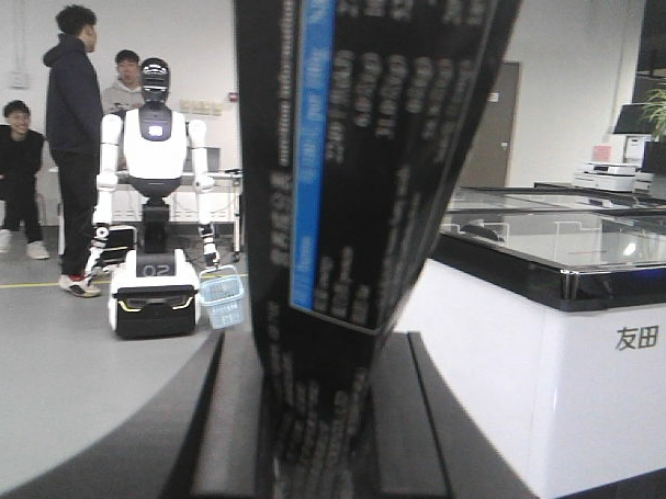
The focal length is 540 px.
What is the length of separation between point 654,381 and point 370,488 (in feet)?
4.525

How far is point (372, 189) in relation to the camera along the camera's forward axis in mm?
64

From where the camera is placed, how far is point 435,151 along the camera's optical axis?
0.061 metres

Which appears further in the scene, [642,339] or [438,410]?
[642,339]

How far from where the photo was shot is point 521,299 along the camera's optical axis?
1202mm

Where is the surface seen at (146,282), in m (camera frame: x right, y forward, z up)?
(-0.951, 2.746, -0.168)

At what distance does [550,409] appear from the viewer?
3.731 ft

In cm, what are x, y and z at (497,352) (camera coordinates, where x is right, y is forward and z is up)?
(37.9, 127.6, -23.8)

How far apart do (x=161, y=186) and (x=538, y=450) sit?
6.966ft

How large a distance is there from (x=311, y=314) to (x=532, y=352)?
3.914 feet

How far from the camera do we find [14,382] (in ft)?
7.241

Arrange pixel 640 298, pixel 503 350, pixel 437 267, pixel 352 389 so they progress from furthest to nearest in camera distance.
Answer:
pixel 437 267
pixel 503 350
pixel 640 298
pixel 352 389

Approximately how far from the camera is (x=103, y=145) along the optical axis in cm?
266.9

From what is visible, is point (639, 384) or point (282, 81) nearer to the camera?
point (282, 81)

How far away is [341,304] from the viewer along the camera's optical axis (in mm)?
75

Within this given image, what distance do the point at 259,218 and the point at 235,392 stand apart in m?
0.036

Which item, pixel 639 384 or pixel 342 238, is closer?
pixel 342 238

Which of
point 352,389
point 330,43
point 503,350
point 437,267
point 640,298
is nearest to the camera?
point 330,43

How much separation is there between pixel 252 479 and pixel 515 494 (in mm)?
35

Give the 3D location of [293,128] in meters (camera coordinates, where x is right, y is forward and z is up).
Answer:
(-0.005, 0.063, 0.014)

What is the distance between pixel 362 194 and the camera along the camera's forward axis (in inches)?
2.54

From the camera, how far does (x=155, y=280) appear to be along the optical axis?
2766 mm

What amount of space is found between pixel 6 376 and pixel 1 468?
70.7 centimetres
